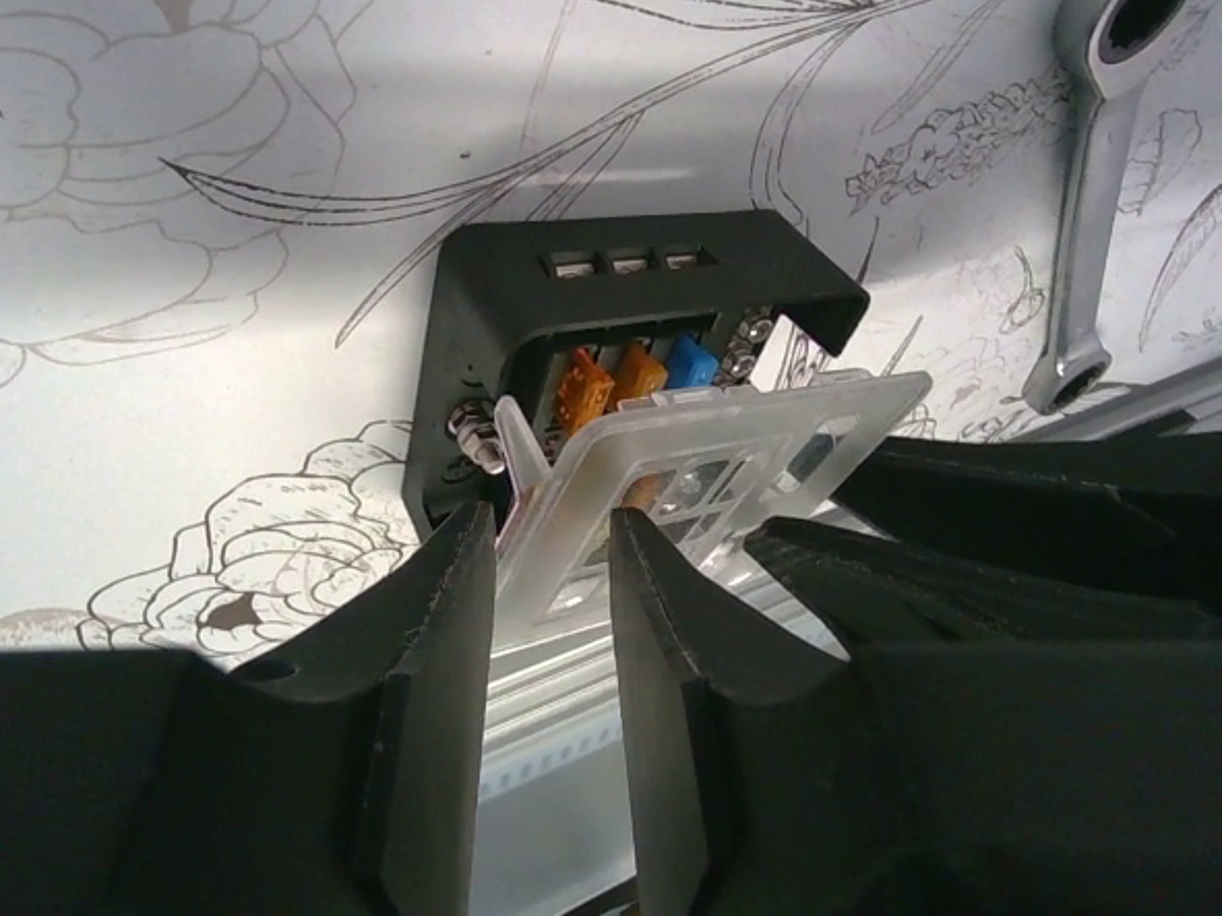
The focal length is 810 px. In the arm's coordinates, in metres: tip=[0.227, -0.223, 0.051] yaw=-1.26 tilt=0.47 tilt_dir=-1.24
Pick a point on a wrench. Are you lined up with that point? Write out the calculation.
Wrench: pixel (1119, 17)
Spot straight below the gripper: (490, 456)
Offset right in the picture ≈ 0.168 m
Offset up in the picture ≈ 0.045 m
Picture right, in the arm's axes = (cos(yaw), sin(yaw)) = (cos(-1.26), sin(-1.26)) = (0.306, -0.952)
Picture up, in the arm's axes = (-sin(yaw), cos(yaw)) = (0.952, 0.306)
Move = offset right × picture right + offset up × picture up = 0.168 × (0.306, -0.952) + 0.045 × (0.952, 0.306) = (0.094, -0.146) m
Goal = tip + move = (0.227, -0.223) + (0.094, -0.146) = (0.321, -0.369) m
Distance to move = √(0.094² + (-0.146)²) = 0.174 m
Lined up (within 0.02 m)? 0.174 ≥ 0.02, so no
